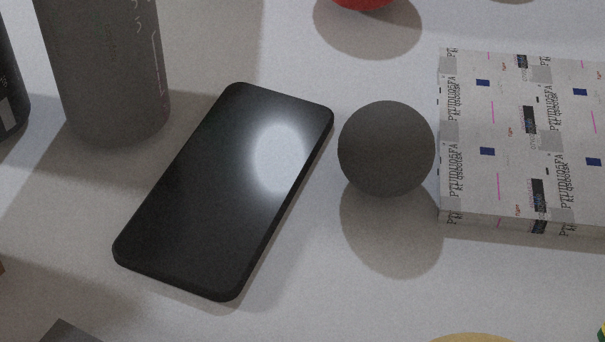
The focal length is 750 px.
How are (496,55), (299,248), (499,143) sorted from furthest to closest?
(496,55)
(499,143)
(299,248)

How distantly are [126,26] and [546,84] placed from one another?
0.913ft

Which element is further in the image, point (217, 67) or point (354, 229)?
point (217, 67)

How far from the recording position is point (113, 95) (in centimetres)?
43.5

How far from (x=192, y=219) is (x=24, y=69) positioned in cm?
18.9

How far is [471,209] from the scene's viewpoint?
1.418 ft

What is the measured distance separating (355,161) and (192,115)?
0.131 m

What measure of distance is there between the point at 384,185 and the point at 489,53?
0.164 m

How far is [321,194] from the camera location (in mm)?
452

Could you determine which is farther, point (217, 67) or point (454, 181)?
point (217, 67)

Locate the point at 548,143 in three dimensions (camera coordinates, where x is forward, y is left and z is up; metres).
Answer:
(0.469, -0.153, 0.017)

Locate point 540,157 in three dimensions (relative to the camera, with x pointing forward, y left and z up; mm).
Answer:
(461, -145, 8)

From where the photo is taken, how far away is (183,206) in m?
0.432

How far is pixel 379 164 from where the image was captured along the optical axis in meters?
0.413

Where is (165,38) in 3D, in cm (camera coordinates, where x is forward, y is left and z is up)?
(54.8, 10.0, 9.6)

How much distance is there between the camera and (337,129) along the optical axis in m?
0.490

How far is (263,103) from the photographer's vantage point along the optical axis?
0.492m

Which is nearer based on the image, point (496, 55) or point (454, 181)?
point (454, 181)

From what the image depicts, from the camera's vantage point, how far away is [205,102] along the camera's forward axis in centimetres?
50.3

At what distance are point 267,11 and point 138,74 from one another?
168mm

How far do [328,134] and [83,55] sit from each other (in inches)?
6.30

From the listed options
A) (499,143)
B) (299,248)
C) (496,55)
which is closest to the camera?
(299,248)

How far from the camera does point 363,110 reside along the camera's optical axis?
42.7 cm
